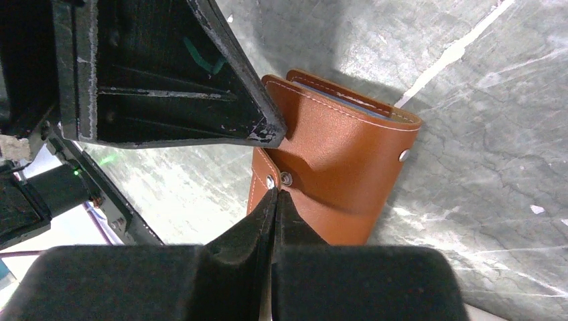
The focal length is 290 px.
Prompt: How far are the pincers' tips from the card holder at (336, 162)?
Response: 35 mm.

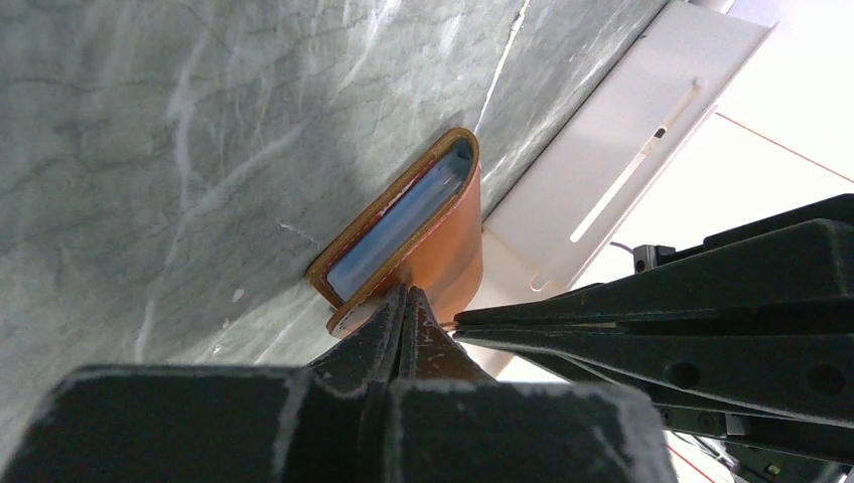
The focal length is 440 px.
Prompt: How far are the pincers' tips from the wallet at (410, 242)?
Response: 22 mm.

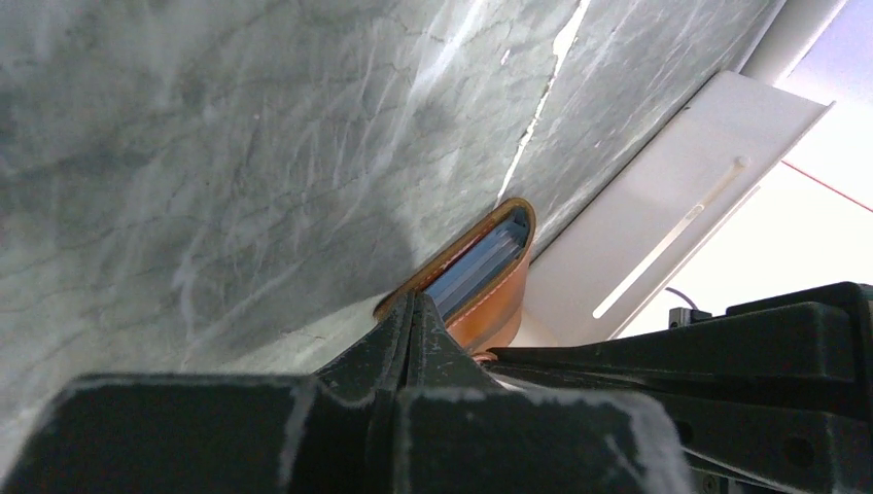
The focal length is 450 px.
Prompt: How far are the pincers' tips from the card holder at (474, 277)?
Response: 25 mm.

